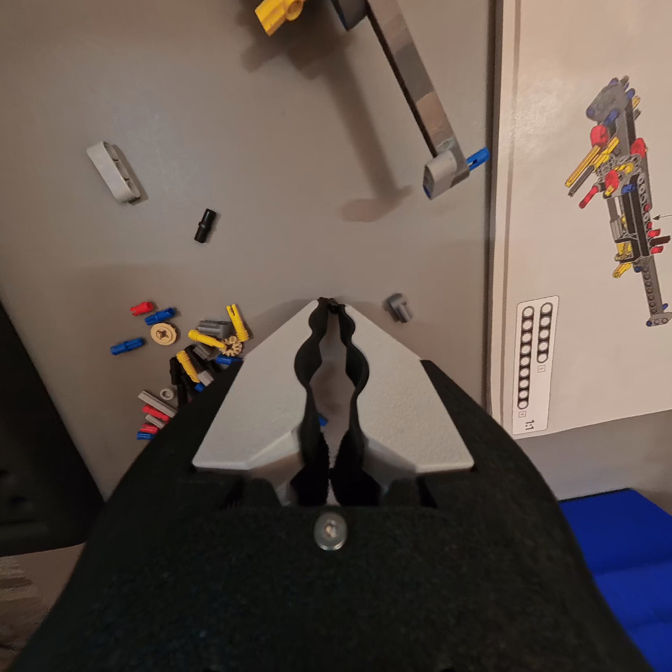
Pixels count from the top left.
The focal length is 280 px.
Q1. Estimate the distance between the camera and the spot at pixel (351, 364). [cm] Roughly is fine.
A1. About 11 cm.

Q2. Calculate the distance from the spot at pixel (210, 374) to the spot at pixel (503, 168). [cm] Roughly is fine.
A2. About 19 cm.

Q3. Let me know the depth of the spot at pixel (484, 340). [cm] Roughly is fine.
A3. About 17 cm.

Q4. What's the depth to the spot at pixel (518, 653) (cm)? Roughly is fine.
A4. About 4 cm.

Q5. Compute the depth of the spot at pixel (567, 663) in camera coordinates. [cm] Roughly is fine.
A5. About 4 cm.

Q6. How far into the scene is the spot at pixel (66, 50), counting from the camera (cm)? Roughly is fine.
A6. About 11 cm.

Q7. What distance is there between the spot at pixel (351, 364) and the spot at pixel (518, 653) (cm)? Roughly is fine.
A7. About 8 cm.

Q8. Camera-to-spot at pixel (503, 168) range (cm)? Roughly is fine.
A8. About 14 cm.

